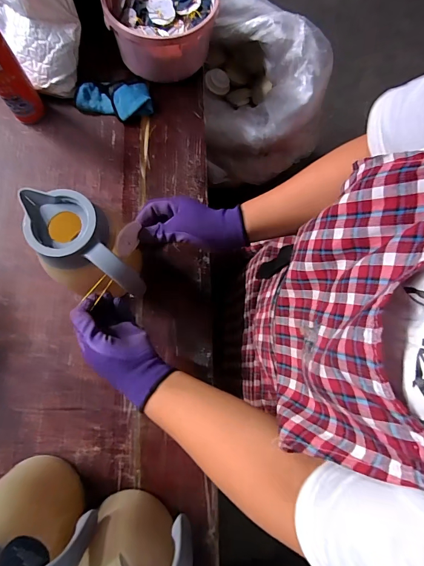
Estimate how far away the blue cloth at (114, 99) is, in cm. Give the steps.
Opposite edges: (74, 103), (152, 100)
Real size ≈ 16.4 cm
Apparent size = √((152 - 74)² + (103 - 100)²) = 78 px
Focal length ≈ 340 px
Distance from the camera = focal length × real size / apparent size = 340 × 16.4 / 78 = 71.5 cm
